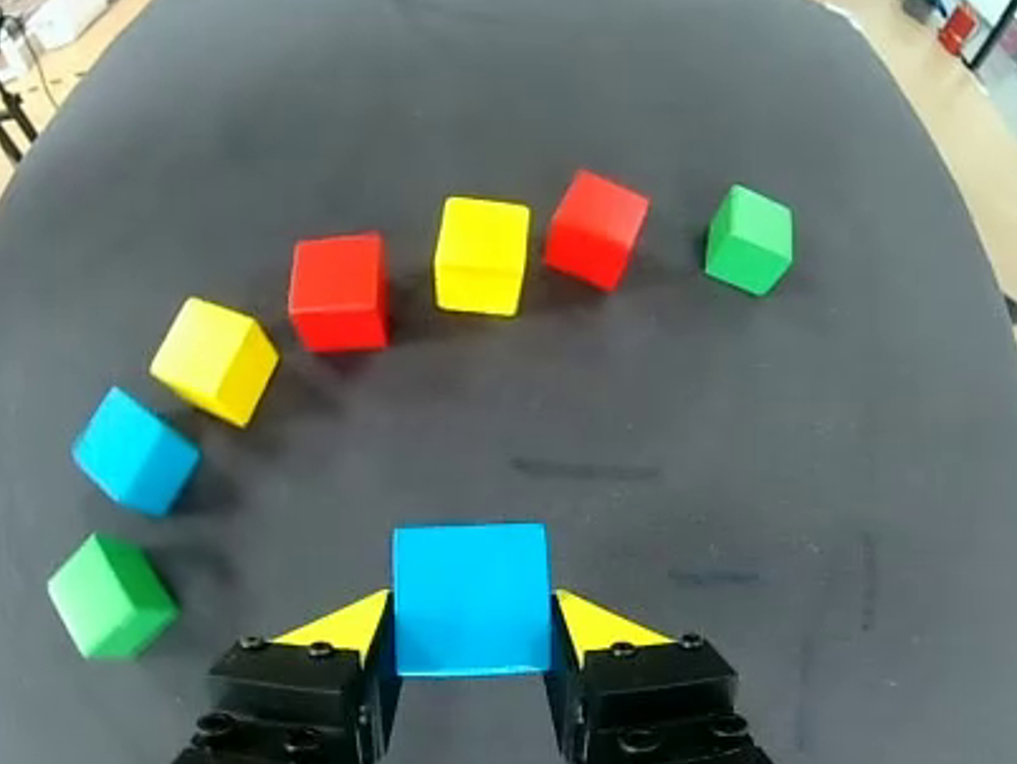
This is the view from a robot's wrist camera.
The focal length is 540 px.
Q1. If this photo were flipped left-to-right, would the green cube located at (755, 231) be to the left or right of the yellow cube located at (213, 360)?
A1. Left.

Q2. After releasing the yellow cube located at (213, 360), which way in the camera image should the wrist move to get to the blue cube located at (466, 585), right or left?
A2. Right.

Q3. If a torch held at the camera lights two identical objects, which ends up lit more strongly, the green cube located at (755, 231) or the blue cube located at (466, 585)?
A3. The blue cube.

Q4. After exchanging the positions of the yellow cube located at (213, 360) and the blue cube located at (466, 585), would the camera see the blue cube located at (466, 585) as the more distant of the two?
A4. Yes.

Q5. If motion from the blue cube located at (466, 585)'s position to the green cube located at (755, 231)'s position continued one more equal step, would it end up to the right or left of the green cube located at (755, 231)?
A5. Right.

